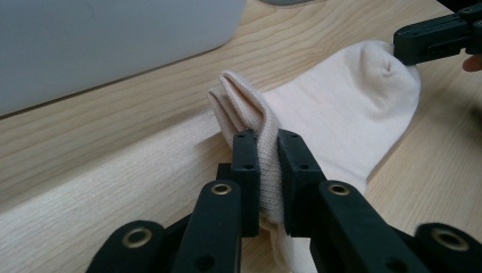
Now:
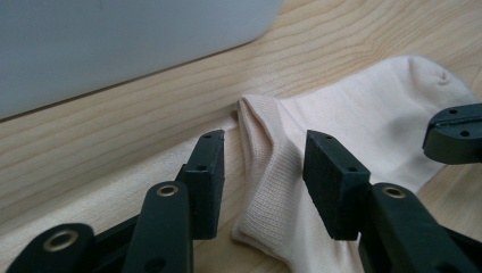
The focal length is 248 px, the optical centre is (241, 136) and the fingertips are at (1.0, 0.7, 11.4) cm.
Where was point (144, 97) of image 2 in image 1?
[129, 94]
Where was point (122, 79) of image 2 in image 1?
[108, 79]
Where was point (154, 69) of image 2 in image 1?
[136, 71]
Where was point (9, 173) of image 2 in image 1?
[14, 158]
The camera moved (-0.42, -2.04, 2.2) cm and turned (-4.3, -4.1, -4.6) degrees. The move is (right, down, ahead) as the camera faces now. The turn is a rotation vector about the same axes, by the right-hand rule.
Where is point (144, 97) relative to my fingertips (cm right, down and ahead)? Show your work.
In image 1: (129, 94)
Lens distortion: small
Without the rotation = (129, 94) rotated by (4.3, 4.1, 4.6) degrees = (152, 68)
Shift in y = 68 - 97 = -29 px
Pixels from centre = 68 - 136 = -68 px
Depth = (focal length · move down - pixels from centre · move ahead) / shift = (248 · (-2.04) - (-68) · 2.2) / (-29) = (-505.92 - (-149.6)) / (-29) = -356.32 / (-29) = 12.3 cm
Right of the camera = (x - centre x) · depth / focal length = (144 - 241) · 12.3 / 248 = -4.8 cm
Down from the camera = (y - centre y) · depth / focal length = (97 - 136) · 12.3 / 248 = -1.9 cm
From the fingertips = (right, down, depth) - fingertips = (-4.8, -1.9, 12.3) - (1.0, 0.7, 11.4) = (-5.8, -2.6, 0.9) cm
Between the fingers? no
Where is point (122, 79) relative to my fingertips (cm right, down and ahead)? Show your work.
In image 1: (108, 79)
Lens distortion: small
Without the rotation = (108, 79) rotated by (4.3, 4.1, 4.6) degrees = (133, 52)
Shift in y = 52 - 79 = -27 px
Pixels from centre = 52 - 136 = -84 px
Depth = (focal length · move down - pixels from centre · move ahead) / shift = (248 · (-2.04) - (-84) · 2.2) / (-27) = (-505.92 - (-184.8)) / (-27) = -321.12 / (-27) = 11.9 cm
Right of the camera = (x - centre x) · depth / focal length = (122 - 241) · 11.9 / 248 = -5.7 cm
Down from the camera = (y - centre y) · depth / focal length = (79 - 136) · 11.9 / 248 = -2.7 cm
From the fingertips = (right, down, depth) - fingertips = (-5.7, -2.7, 11.9) - (1.0, 0.7, 11.4) = (-6.7, -3.4, 0.5) cm
Between the fingers? no
